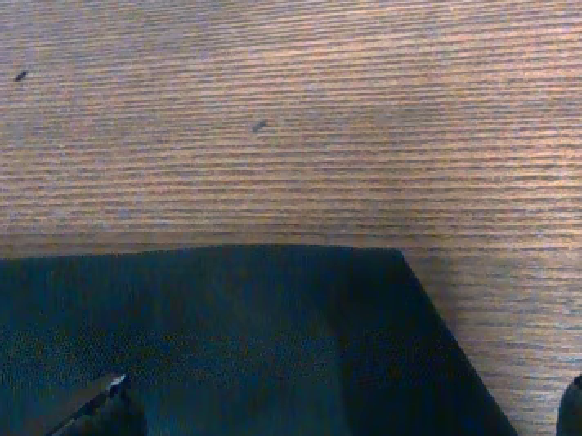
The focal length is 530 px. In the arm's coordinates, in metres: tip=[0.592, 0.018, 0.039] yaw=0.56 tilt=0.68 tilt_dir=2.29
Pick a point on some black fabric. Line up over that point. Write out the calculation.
Black fabric: at (311, 391)
Going straight down, the gripper lands at: (366, 388)
Error right in the picture ≈ -0.014 m
Error up in the picture ≈ -0.001 m
Picture right, in the arm's axes = (cos(yaw), sin(yaw)) = (cos(0.56), sin(0.56)) = (0.847, 0.531)
Picture up, in the arm's axes = (-sin(yaw), cos(yaw)) = (-0.531, 0.847)
Move = error right · picture right + error up · picture up = -0.014 · (0.847, 0.531) + (-0.001) · (-0.531, 0.847) = (-0.011, -0.008) m
New position = tip + move = (0.592, 0.018) + (-0.011, -0.008) = (0.581, 0.010) m
Distance to move = √((-0.011)² + (-0.008)²) = 0.014 m
Lined up before the move (within 0.02 m)? 0.014 < 0.02, so yes
